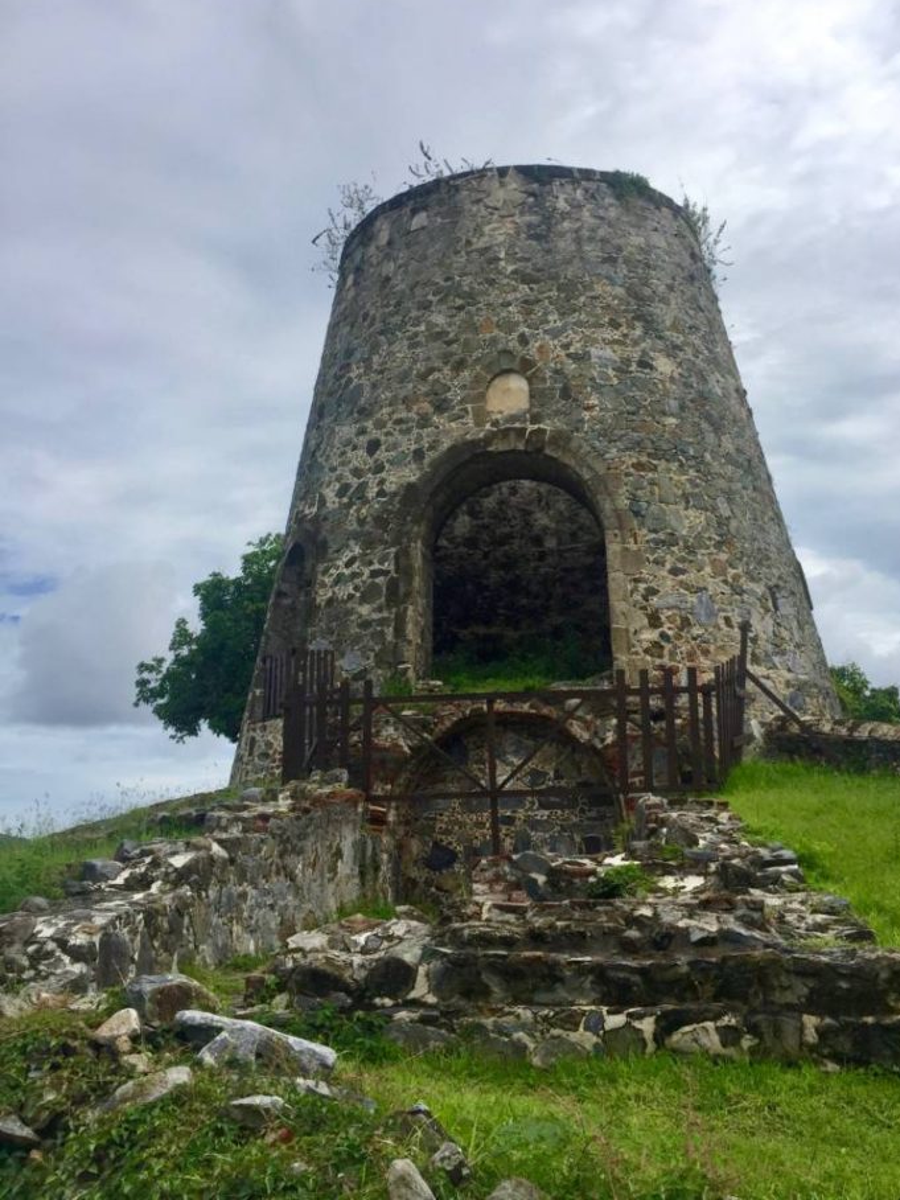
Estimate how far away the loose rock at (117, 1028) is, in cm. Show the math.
Endpoints: (136, 1009), (99, 1046)
Real span: about 18.1 cm
Apparent span = sqrt((136 - 99)^2 + (1046 - 1009)^2) = 52 px
Focal length: about 1140 px
Depth = focal length * real span / apparent span = 1140 * 18.1 / 52 = 396.8 cm
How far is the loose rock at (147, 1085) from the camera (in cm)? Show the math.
Endpoints: (100, 1107), (193, 1076)
Real span: about 30.1 cm
Apparent span = sqrt((193 - 100)^2 + (1107 - 1076)^2) = 98 px
Depth = focal length * real span / apparent span = 1140 * 30.1 / 98 = 350.1 cm
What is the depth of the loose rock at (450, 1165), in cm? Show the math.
Endpoints: (435, 1150), (469, 1177)
Real span: about 12.1 cm
Apparent span = sqrt((469 - 435)^2 + (1177 - 1150)^2) = 43 px
Depth = focal length * real span / apparent span = 1140 * 12.1 / 43 = 320.8 cm
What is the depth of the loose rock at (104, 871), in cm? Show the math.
Endpoints: (79, 875), (123, 868)
Real span: about 26.0 cm
Apparent span = sqrt((123 - 79)^2 + (875 - 868)^2) = 45 px
Depth = focal length * real span / apparent span = 1140 * 26.0 / 45 = 658.7 cm
